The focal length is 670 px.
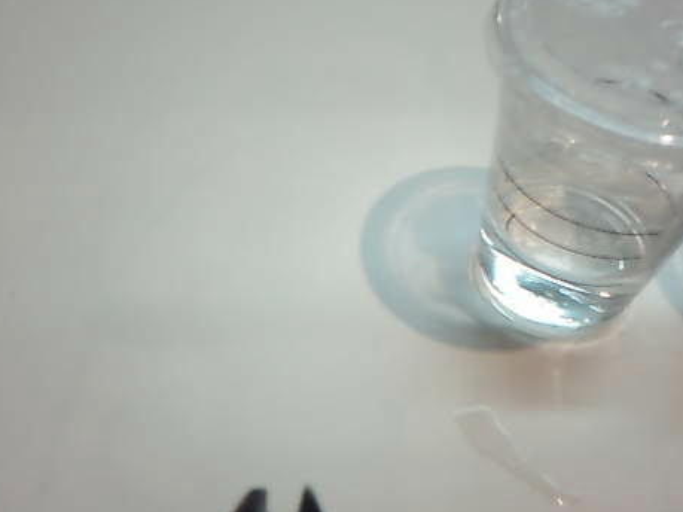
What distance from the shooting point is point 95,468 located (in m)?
0.242

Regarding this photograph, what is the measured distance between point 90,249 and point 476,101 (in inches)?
8.26

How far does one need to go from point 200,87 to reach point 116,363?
167mm

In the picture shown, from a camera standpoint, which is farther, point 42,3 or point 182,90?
point 42,3

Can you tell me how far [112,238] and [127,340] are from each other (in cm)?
5.4

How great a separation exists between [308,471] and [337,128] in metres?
0.177

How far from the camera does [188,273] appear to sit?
11.50 inches

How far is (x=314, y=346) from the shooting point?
0.892 feet

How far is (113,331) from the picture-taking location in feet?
0.900

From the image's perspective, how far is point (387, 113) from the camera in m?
0.355

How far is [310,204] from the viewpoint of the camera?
31.6 cm

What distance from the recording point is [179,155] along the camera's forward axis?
1.095ft

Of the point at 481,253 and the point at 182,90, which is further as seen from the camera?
the point at 182,90

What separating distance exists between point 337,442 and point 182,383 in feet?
0.210

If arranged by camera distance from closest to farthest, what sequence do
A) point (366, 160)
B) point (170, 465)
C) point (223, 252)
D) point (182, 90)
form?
point (170, 465)
point (223, 252)
point (366, 160)
point (182, 90)

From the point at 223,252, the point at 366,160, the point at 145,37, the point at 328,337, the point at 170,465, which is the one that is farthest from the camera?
the point at 145,37

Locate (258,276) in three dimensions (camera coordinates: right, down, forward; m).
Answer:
(-0.036, 0.009, 0.291)

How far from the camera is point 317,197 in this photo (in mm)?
319

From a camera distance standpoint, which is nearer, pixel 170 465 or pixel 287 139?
pixel 170 465

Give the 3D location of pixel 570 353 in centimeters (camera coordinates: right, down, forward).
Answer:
(9.2, 3.9, 27.1)

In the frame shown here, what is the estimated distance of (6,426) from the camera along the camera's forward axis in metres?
0.250

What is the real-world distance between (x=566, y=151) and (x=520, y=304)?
90 mm

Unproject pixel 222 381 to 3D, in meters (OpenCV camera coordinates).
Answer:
(-0.046, 0.049, 0.262)
